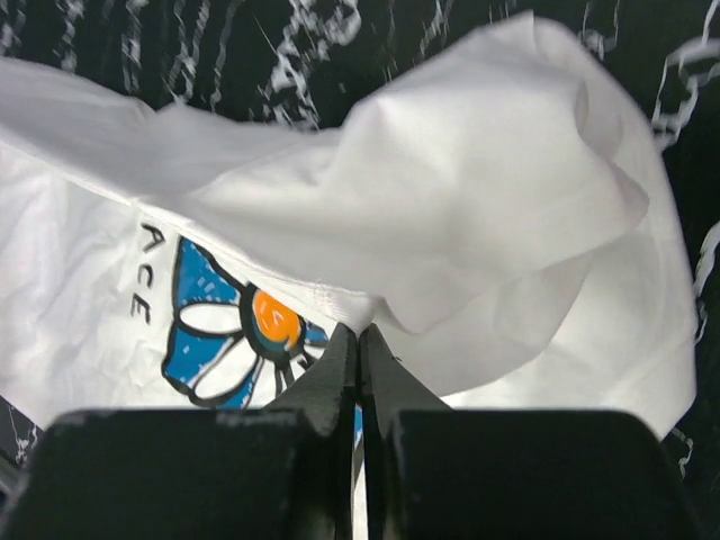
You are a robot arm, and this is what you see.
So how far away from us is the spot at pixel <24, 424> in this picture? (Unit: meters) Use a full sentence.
The range from the camera to the spot at pixel <24, 424> is 0.490 m.
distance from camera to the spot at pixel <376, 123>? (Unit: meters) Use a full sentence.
Along the camera's viewing axis, the spot at pixel <376, 123> is 0.212 m out.
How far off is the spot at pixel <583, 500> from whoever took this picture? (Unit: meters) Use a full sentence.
Relative to the camera, the spot at pixel <583, 500> sits at a depth of 0.030 m.
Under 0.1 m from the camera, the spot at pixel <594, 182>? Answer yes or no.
no
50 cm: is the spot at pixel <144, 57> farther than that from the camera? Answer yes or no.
no
